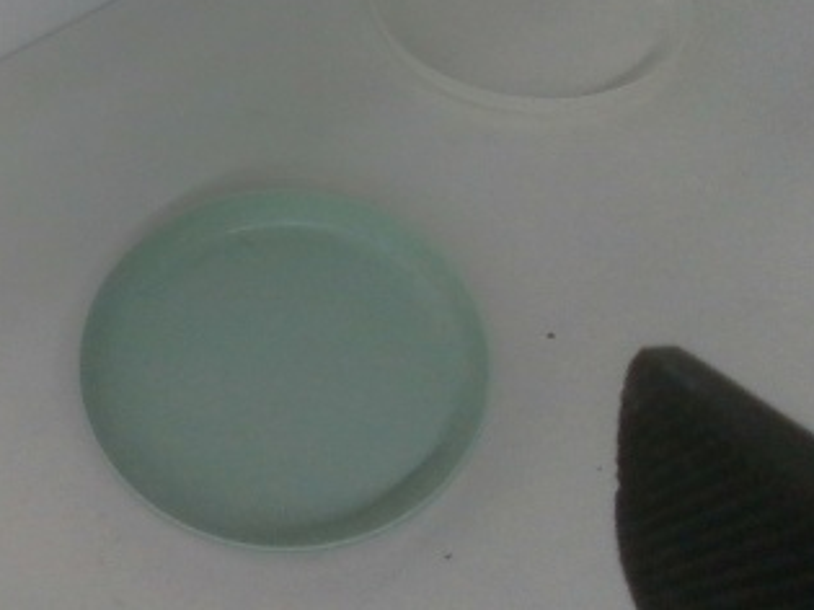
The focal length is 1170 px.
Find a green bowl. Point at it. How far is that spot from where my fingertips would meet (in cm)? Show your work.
Where the fingertips would meet: at (274, 431), depth ≈ 11.9 cm
Green bowl: at (285, 365), depth ≈ 55.0 cm
Ahead = object depth - fingertip depth = 55.0 - 11.9 = 43.1 cm
Right of the fingertips ≈ 1.9 cm
Down from the fingertips ≈ 7.3 cm
Straight-line distance = sqrt(ahead^2 + right^2 + down^2) = sqrt(43.1^2 + 1.9^2 + 7.3^2) = 43.8 cm
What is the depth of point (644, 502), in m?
0.112
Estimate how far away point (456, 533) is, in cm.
49.4
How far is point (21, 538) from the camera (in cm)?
50.5
